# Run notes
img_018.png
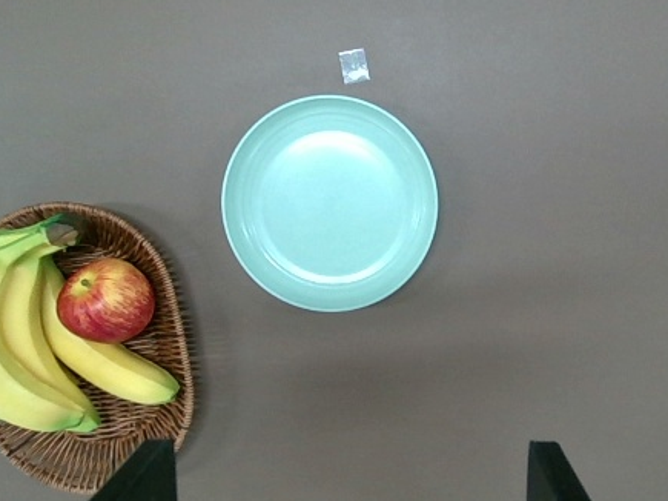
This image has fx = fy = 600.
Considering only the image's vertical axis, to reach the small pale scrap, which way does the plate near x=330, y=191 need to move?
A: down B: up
B
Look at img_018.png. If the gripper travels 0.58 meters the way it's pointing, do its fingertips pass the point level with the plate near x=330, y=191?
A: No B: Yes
B
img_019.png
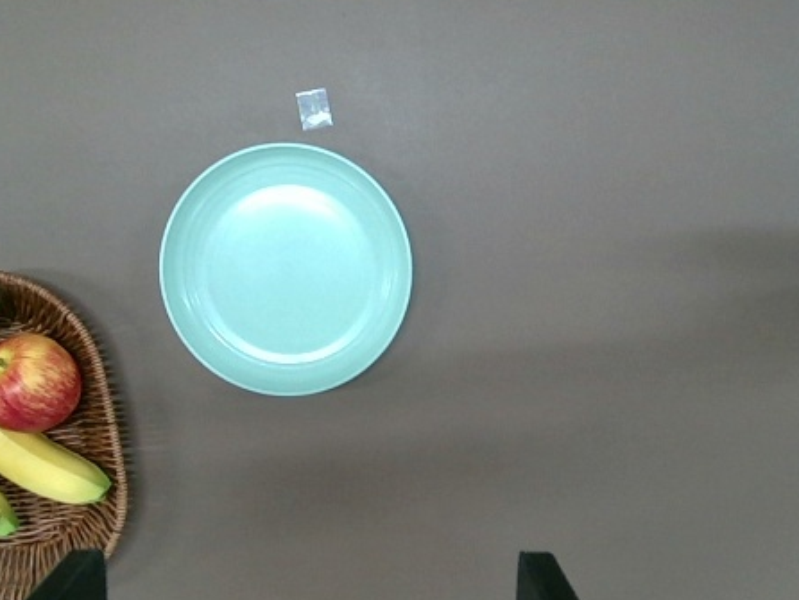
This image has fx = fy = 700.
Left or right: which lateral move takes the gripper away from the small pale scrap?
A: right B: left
A
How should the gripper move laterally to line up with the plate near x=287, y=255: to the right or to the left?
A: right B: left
B
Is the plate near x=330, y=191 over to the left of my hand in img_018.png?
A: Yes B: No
A
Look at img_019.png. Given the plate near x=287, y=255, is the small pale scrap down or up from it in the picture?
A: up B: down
A
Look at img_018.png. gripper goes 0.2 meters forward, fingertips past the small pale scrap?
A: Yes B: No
B
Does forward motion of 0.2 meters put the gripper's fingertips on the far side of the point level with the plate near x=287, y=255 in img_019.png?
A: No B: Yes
A
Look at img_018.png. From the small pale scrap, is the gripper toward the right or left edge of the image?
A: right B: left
A
